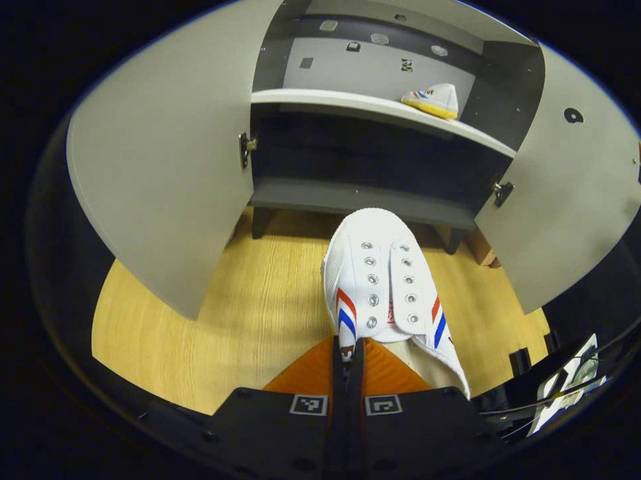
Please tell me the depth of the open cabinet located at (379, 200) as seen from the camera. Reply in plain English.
The open cabinet located at (379, 200) sits about 15.7 inches away.
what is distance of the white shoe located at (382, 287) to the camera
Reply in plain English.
Its depth is about 5.8 inches.
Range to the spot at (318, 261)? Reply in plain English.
The spot at (318, 261) sits about 16.5 inches away.
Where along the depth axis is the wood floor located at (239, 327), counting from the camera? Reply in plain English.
Estimated at 11.6 inches.
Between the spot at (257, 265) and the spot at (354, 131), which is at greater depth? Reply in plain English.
The spot at (354, 131) is deeper.
